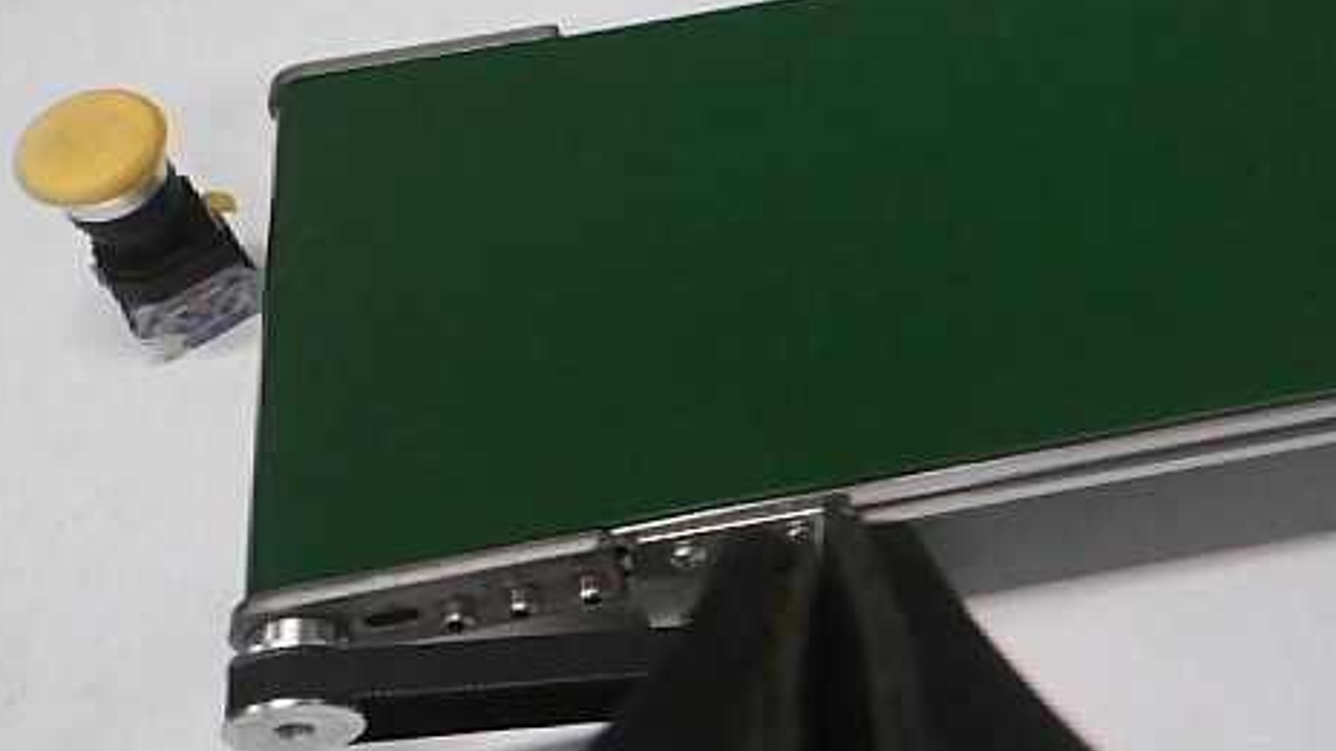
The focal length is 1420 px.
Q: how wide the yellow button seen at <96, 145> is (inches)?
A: 1.5
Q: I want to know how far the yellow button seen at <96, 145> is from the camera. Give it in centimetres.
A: 36.9
